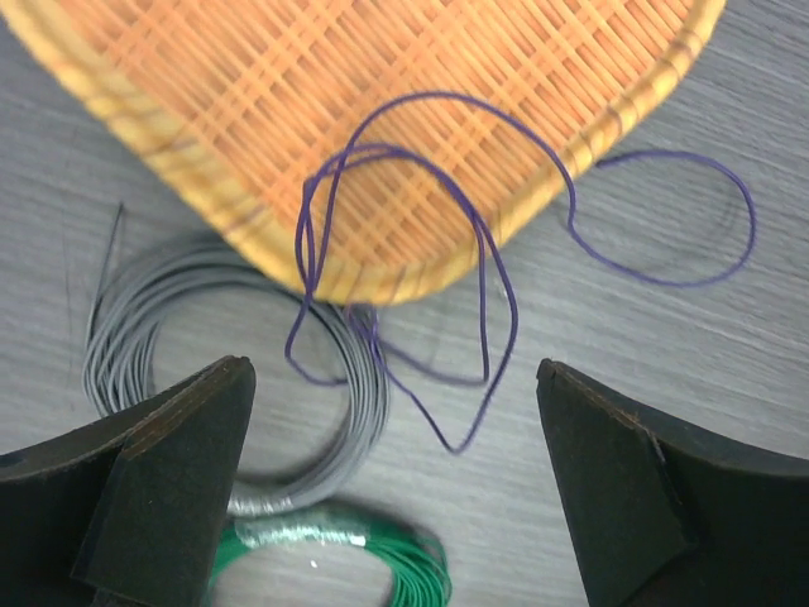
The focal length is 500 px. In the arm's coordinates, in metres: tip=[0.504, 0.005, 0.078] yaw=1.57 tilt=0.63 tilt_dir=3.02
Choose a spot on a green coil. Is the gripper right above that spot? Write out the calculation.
Green coil: pixel (417, 570)
Where the gripper would land: (383, 314)
Error right in the picture: about 0.015 m
Error up in the picture: about -0.124 m
Picture right, in the arm's axes = (cos(yaw), sin(yaw)) = (cos(1.57), sin(1.57)) = (0.001, 1.000)
Picture up, in the arm's axes = (-sin(yaw), cos(yaw)) = (-1.000, 0.001)
Move = error right * picture right + error up * picture up = 0.015 * (0.001, 1.000) + (-0.124) * (-1.000, 0.001) = (0.124, 0.015) m
New position = tip + move = (0.504, 0.005) + (0.124, 0.015) = (0.628, 0.020) m
Distance to move = sqrt(0.124^2 + 0.015^2) = 0.125 m
Lined up (within 0.02 m)? 0.125 >= 0.02, so no
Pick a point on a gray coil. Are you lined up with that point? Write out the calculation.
Gray coil: pixel (115, 343)
Where the gripper would land: (383, 314)
Error right in the picture: about -0.106 m
Error up in the picture: about -0.008 m
Picture right, in the arm's axes = (cos(yaw), sin(yaw)) = (cos(1.57), sin(1.57)) = (0.001, 1.000)
Picture up, in the arm's axes = (-sin(yaw), cos(yaw)) = (-1.000, 0.001)
Move = error right * picture right + error up * picture up = -0.106 * (0.001, 1.000) + (-0.008) * (-1.000, 0.001) = (0.008, -0.106) m
New position = tip + move = (0.504, 0.005) + (0.008, -0.106) = (0.512, -0.101) m
Distance to move = sqrt(0.008^2 + (-0.106)^2) = 0.106 m
Lined up (within 0.02 m)? 0.106 >= 0.02, so no
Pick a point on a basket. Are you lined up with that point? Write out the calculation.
Basket: pixel (378, 98)
Where the gripper would land: (383, 314)
Error right in the picture: about -0.001 m
Error up in the picture: about 0.081 m
Picture right, in the arm's axes = (cos(yaw), sin(yaw)) = (cos(1.57), sin(1.57)) = (0.001, 1.000)
Picture up, in the arm's axes = (-sin(yaw), cos(yaw)) = (-1.000, 0.001)
Move = error right * picture right + error up * picture up = -0.001 * (0.001, 1.000) + 0.081 * (-1.000, 0.001) = (-0.081, -0.001) m
New position = tip + move = (0.504, 0.005) + (-0.081, -0.001) = (0.423, 0.004) m
Distance to move = sqrt((-0.081)^2 + (-0.001)^2) = 0.081 m
Lined up (within 0.02 m)? 0.081 >= 0.02, so no
